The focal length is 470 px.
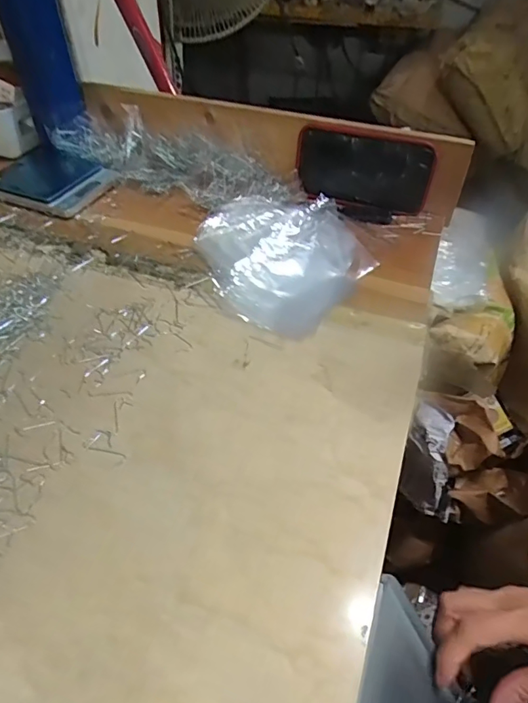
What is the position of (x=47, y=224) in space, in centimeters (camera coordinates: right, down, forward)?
(-23.5, -13.7, 53.1)

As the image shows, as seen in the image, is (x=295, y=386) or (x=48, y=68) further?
(x=48, y=68)

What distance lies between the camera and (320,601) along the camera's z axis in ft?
0.884

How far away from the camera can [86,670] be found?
0.802 ft

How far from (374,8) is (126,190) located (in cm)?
139.0

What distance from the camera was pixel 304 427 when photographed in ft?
1.176

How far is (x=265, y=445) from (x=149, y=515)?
0.307 ft

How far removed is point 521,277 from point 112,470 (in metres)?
0.677

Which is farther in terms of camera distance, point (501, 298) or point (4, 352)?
point (501, 298)

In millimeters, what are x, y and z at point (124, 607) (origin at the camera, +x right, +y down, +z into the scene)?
(-80, 147, 266)

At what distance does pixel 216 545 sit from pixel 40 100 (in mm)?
559

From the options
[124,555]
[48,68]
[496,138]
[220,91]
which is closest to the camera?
[124,555]

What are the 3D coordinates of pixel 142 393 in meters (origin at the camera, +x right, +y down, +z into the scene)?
(-0.096, 0.034, 0.377)

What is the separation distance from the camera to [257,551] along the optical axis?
28.9cm

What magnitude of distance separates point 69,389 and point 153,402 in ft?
0.224

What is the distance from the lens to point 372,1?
5.023 ft

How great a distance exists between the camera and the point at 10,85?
0.590 meters

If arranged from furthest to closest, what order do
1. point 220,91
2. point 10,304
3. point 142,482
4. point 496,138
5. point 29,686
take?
point 220,91, point 496,138, point 10,304, point 142,482, point 29,686

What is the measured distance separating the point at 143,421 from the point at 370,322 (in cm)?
22.2

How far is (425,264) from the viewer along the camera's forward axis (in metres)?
0.511

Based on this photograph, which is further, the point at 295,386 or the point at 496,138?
the point at 496,138

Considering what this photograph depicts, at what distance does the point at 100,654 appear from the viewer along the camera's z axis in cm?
24.9

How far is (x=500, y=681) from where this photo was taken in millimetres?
291
